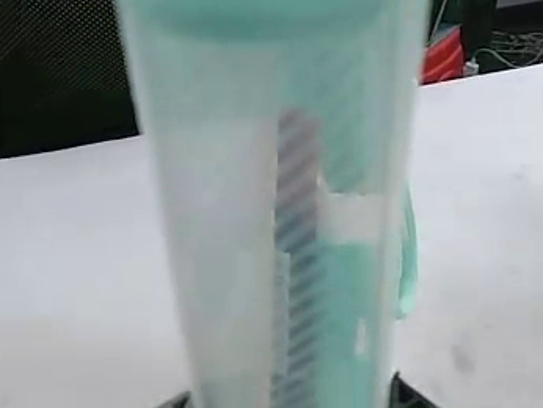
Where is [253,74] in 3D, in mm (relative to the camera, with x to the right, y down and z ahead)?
(-3, -20, 110)

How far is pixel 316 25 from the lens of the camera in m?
0.108

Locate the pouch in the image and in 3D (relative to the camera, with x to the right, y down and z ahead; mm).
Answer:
(284,250), at (2, 8, 122)

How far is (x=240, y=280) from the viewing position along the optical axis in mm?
126

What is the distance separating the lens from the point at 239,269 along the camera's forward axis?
0.125 meters

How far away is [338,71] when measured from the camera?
11.2 centimetres

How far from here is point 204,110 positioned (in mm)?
115

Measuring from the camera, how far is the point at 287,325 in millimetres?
130

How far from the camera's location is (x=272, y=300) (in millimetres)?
127

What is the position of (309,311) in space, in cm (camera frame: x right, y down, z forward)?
(0.7, 1.9, 12.9)

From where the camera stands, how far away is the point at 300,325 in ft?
0.426
